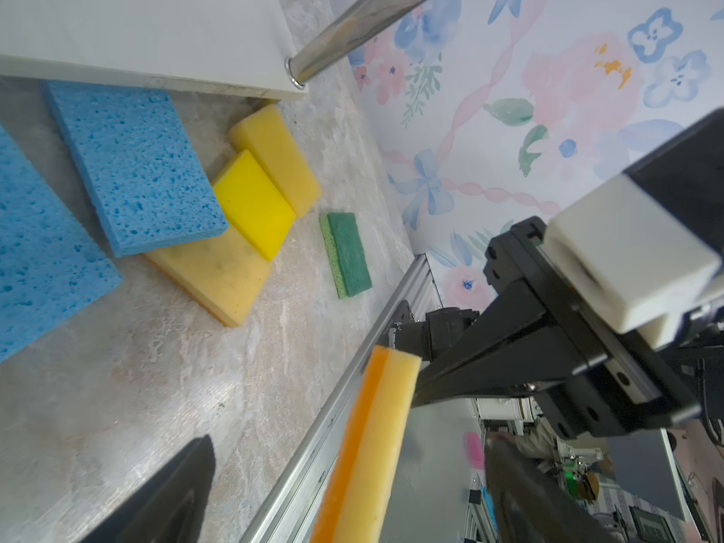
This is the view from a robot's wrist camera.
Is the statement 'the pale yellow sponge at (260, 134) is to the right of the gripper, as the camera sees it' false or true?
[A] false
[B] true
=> [A] false
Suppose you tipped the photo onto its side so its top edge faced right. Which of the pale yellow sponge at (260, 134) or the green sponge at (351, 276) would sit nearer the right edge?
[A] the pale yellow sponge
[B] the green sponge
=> [A] the pale yellow sponge
